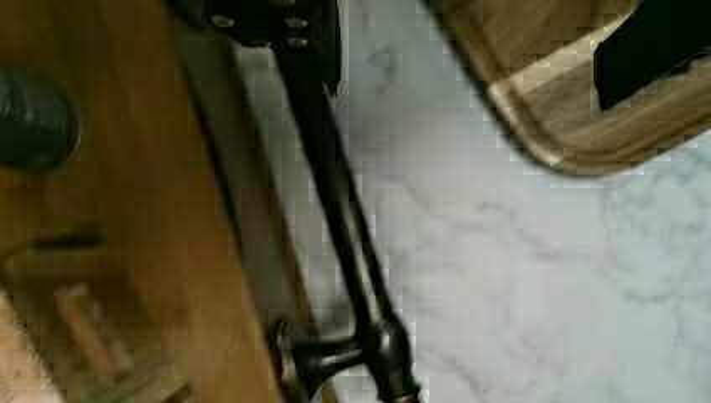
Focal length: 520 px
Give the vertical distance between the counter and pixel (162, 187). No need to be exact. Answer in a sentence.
Its height is 5 inches.
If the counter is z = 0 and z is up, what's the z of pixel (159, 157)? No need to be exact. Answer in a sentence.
Its height is 5 inches.
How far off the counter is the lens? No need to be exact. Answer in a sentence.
The camera is at 14 inches.
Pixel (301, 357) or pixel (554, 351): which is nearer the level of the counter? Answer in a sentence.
Pixel (554, 351) is lower.
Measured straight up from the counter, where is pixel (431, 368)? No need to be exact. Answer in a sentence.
It's 0 inches up.
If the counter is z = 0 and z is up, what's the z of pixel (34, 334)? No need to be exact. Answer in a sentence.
Its height is 8 inches.
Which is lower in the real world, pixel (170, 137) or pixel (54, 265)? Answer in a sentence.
It's pixel (170, 137).
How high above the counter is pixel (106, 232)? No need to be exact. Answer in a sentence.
Its height is 5 inches.
